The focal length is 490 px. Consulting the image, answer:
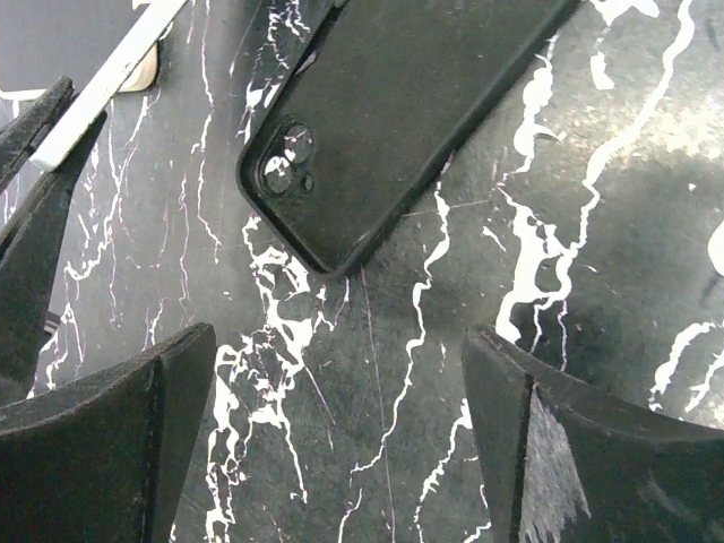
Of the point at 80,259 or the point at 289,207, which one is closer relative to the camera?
the point at 289,207

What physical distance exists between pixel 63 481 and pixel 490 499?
9.3cm

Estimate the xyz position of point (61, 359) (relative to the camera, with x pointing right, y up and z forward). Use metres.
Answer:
(-0.215, -0.063, 0.348)

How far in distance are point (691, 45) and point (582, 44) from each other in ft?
0.10

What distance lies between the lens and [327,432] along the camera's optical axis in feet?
0.77

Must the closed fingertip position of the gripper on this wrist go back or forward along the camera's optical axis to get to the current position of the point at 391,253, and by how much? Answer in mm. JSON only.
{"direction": "forward", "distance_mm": 53}

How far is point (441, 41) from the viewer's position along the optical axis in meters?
0.18

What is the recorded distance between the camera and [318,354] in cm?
22.9

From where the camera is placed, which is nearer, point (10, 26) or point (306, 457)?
point (306, 457)

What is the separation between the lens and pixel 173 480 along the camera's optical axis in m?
0.12

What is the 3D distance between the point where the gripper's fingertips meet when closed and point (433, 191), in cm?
7.3

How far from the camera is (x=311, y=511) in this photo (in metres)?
0.25

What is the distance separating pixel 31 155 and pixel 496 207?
0.16m

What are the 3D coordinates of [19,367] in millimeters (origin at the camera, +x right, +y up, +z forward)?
(-99, -28, 140)

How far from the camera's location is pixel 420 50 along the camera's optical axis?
18.1 cm

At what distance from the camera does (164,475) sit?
110 mm

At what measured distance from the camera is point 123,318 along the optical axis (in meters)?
0.30

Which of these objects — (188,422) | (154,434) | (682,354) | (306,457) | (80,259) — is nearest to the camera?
(154,434)

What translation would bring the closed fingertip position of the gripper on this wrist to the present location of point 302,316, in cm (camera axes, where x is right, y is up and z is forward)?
(-2.0, -0.2, 8.2)

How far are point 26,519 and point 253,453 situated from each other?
0.21 meters

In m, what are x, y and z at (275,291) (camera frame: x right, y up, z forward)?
(-0.042, -0.010, 0.237)

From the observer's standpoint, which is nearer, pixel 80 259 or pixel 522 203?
pixel 522 203

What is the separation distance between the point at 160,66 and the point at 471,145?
0.576ft

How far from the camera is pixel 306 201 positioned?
0.710 ft

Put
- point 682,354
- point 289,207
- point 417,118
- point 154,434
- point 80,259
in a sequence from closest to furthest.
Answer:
point 154,434 → point 682,354 → point 417,118 → point 289,207 → point 80,259

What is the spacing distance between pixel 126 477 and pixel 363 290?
5.17 inches

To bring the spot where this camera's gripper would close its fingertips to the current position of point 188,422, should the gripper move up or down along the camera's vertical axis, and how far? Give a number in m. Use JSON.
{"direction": "down", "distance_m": 0.020}
